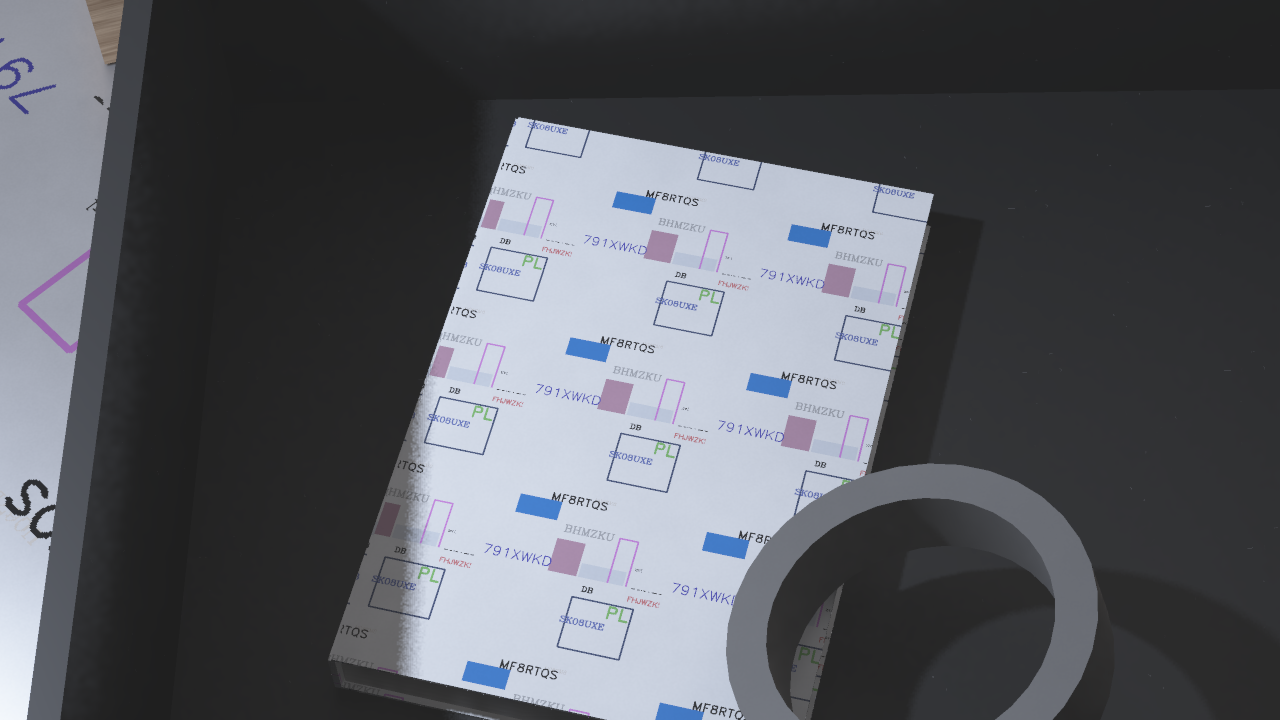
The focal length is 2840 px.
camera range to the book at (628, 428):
80.7 cm
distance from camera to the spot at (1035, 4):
85.3 cm
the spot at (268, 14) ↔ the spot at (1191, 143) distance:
28.6 cm
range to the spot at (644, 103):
89.1 cm
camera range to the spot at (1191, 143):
87.6 cm
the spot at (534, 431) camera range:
80.7 cm
